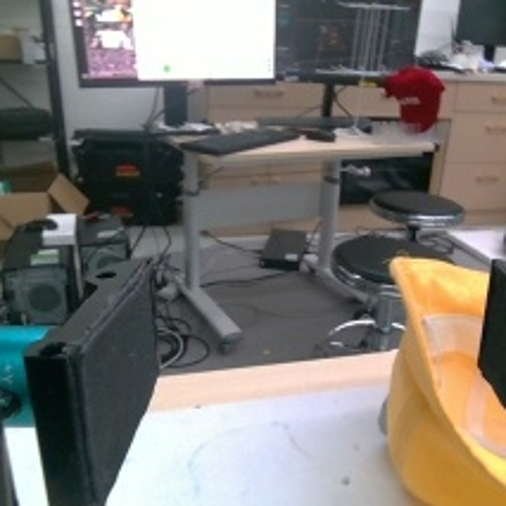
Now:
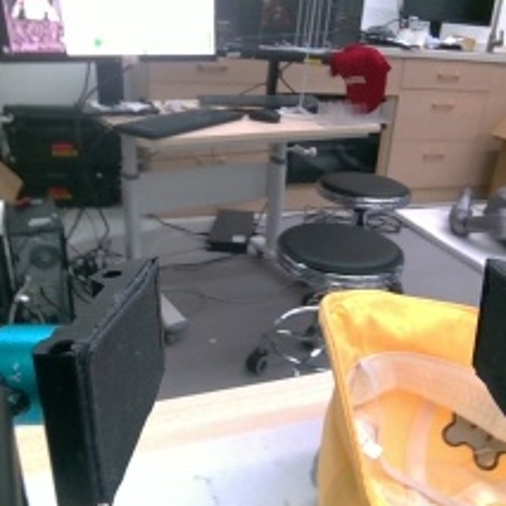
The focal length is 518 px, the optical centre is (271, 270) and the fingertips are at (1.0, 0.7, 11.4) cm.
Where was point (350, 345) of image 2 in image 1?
[416, 303]
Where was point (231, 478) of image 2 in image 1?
[306, 425]
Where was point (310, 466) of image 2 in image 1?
[376, 420]
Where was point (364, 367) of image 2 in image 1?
[429, 323]
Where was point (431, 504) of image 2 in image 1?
[490, 454]
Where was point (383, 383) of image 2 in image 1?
[445, 344]
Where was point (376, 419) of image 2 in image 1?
[438, 376]
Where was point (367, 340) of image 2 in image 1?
[430, 301]
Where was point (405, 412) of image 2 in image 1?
[463, 374]
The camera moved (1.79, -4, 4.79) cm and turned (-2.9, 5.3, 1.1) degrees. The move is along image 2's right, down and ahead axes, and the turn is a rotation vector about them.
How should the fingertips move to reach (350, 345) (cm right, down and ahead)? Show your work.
Match in image 1: (416, 303)
Lens distortion: small
Corrected for the turn = (416, 303) rotated by (2.9, -5.3, -1.1) degrees = (366, 274)
Shift in y = 274 - 345 = -71 px
Pixels from centre = 274 - 270 = 4 px
Depth = (focal length × move down - pixels from centre × move ahead) / shift = (518 × (-4) - 4 × 4.79) / (-71) = (-2072 - 19.16) / (-71) = -2091.16 / (-71) = 29.5 cm
Right of the camera = (x - centre x) × depth / focal length = (350 - 271) × 29.5 / 518 = 4.5 cm
Down from the camera = (y - centre y) × depth / focal length = (345 - 270) × 29.5 / 518 = 4.3 cm
Offset = (right, down, depth) - fingertips = (4.5, 4.3, 29.5) - (1.0, 0.7, 11.4) = (3.5, 3.6, 18.1) cm
Between the fingers? no
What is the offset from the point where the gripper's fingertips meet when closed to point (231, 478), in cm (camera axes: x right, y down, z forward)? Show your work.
Match in image 1: (306, 425)
Lens distortion: small
Corrected for the turn = (306, 425) rotated by (2.9, -5.3, -1.1) degrees = (261, 396)
Shift in y = 396 - 478 = -82 px
Pixels from centre = 396 - 270 = 126 px
Depth = (focal length × move down - pixels from centre × move ahead) / shift = (518 × (-4) - 126 × 4.79) / (-82) = (-2072 - 603.54) / (-82) = -2675.54 / (-82) = 32.6 cm
Right of the camera = (x - centre x) × depth / focal length = (231 - 271) × 32.6 / 518 = -2.5 cm
Down from the camera = (y - centre y) × depth / focal length = (478 - 270) × 32.6 / 518 = 13.1 cm
Offset = (right, down, depth) - fingertips = (-2.5, 13.1, 32.6) - (1.0, 0.7, 11.4) = (-3.5, 12.4, 21.2) cm
Between the fingers? no
